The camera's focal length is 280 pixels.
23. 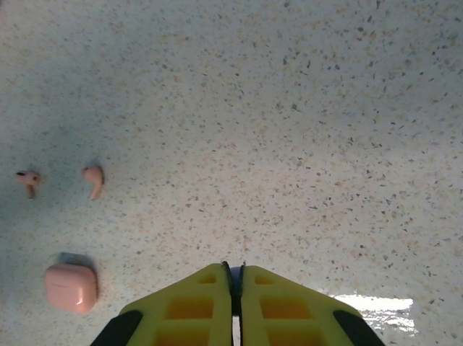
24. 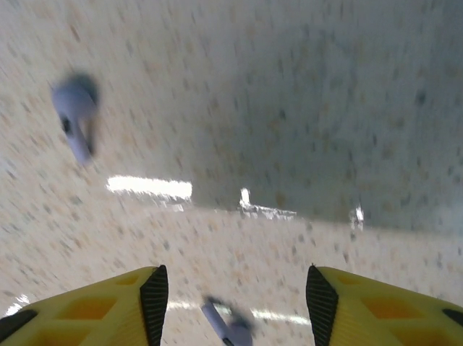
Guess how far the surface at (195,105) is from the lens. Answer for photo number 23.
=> 21.9 cm
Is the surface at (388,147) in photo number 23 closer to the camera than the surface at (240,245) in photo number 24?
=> no
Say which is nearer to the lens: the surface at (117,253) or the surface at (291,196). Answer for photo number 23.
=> the surface at (291,196)
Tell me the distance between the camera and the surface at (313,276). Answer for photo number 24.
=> 8.6 cm
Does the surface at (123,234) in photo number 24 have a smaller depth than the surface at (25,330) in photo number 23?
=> yes
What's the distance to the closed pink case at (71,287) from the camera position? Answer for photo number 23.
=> 26.3 cm
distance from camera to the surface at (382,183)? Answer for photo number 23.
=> 17.1 cm
